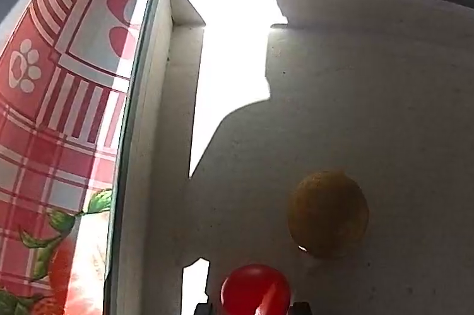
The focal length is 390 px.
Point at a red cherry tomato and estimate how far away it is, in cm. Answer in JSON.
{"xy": [255, 292], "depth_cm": 11.5}
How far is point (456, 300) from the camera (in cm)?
13.2
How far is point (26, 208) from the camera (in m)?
0.119
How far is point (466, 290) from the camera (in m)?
0.132
